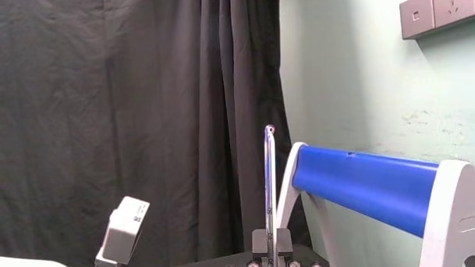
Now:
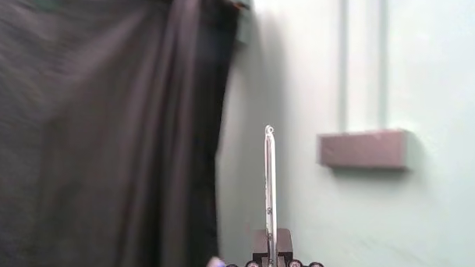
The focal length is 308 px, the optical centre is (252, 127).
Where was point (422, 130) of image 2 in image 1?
out of view
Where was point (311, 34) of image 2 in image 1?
out of view
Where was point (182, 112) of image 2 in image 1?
[232, 22]
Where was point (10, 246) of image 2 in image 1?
[99, 181]
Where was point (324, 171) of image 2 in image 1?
[409, 48]
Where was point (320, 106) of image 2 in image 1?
out of view
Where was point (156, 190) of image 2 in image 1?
[220, 111]
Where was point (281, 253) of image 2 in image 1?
on the gripper
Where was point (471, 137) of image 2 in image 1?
out of view
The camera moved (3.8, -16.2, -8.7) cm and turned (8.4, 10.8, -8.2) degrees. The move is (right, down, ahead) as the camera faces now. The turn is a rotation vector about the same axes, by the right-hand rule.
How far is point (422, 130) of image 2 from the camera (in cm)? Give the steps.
In image 1: out of view, so can't triangulate
Depth ~ 67.4 cm
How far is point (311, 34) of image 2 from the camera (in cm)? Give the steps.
In image 1: out of view, so can't triangulate
Depth ~ 103.7 cm
